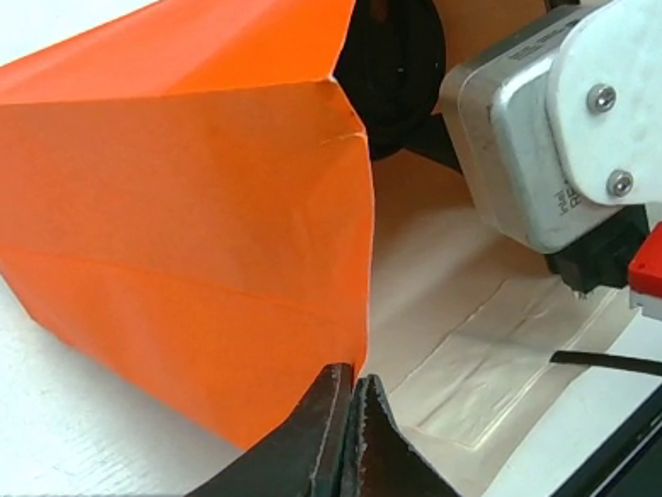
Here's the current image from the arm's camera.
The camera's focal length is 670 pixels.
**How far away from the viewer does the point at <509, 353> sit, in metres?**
0.397m.

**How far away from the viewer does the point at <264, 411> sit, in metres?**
0.194m.

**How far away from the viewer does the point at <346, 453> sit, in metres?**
0.094m.

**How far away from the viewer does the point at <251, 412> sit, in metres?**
0.201m.

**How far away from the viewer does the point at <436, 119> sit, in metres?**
0.293m.

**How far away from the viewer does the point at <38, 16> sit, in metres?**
0.429m.

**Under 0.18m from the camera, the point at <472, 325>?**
No.

